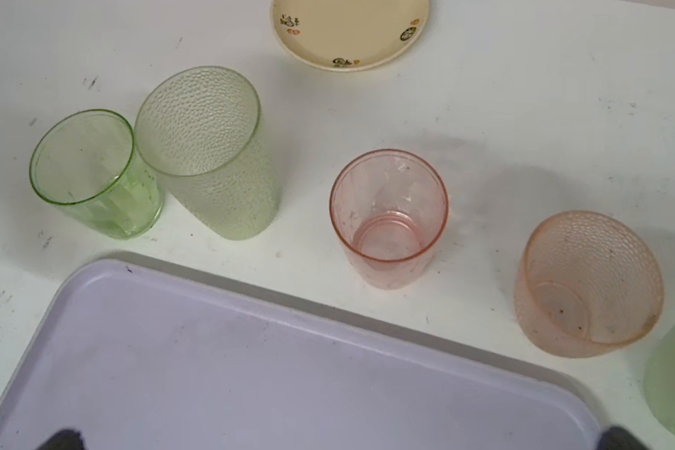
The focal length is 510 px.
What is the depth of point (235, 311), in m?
0.368
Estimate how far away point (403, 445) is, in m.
0.318
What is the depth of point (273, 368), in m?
0.346
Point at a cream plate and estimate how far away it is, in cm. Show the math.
Position in the image: (351, 3)
Edge pixels: (271, 16), (428, 3)
Apparent size = sqrt((428 - 271)**2 + (16 - 3)**2) = 158 px
Physical size ~ 15.1 cm
Distance = focal length * physical size / apparent size = 510 * 15.1 / 158 = 48.7 cm
